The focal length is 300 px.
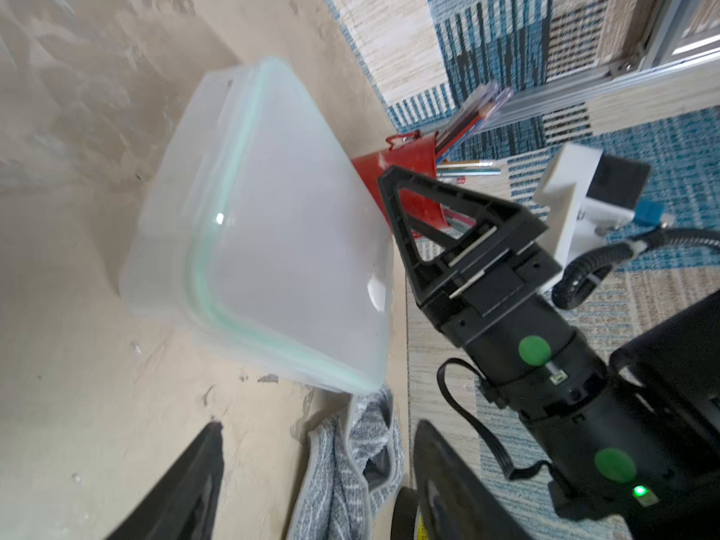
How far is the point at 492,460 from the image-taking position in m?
0.506

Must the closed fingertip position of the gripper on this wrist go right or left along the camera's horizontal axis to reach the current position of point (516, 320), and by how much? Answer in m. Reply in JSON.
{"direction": "right", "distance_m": 0.101}

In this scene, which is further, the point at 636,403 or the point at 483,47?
the point at 483,47

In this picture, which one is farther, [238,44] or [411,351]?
[411,351]

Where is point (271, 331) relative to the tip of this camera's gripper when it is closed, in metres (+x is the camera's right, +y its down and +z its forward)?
(-0.026, -0.023, 0.032)

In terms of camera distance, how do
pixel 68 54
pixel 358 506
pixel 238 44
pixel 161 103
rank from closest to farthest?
pixel 68 54, pixel 161 103, pixel 238 44, pixel 358 506

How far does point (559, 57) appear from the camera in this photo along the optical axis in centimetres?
50.9

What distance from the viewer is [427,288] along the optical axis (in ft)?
0.563

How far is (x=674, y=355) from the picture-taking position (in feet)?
0.584

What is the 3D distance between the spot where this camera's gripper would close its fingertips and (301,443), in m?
0.188

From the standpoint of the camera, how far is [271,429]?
0.223m

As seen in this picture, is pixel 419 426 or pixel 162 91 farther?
pixel 162 91

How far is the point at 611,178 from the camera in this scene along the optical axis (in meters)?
0.201

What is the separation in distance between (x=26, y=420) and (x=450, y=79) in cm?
63.2

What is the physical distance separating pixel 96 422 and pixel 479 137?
68.1 centimetres

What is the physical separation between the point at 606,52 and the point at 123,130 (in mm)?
659

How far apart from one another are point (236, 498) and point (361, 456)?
13.6 cm

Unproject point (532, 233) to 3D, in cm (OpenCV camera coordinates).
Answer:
(8.4, -1.7, 16.3)

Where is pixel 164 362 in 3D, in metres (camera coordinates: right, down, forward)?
(-0.107, 0.048, 0.153)

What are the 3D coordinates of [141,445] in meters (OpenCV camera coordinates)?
(-0.110, 0.083, 0.140)

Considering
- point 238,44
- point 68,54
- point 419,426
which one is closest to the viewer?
point 419,426

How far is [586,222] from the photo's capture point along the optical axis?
0.679 feet

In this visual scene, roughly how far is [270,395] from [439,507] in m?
0.171

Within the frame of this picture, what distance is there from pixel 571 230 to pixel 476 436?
0.427 meters

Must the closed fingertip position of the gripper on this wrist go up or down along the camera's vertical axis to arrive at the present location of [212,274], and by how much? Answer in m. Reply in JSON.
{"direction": "up", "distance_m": 0.047}

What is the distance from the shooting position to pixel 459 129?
273 millimetres

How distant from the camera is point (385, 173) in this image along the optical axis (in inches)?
7.80
